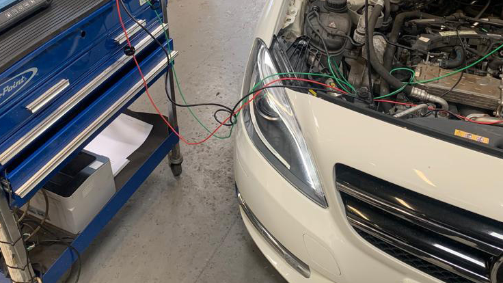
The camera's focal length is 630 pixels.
The range from the camera to the white plastic box seen at (76, 193) is 1.82 metres.
The estimated depth of the trolley drawer seen at (70, 93) from the camera is 1.67 metres.
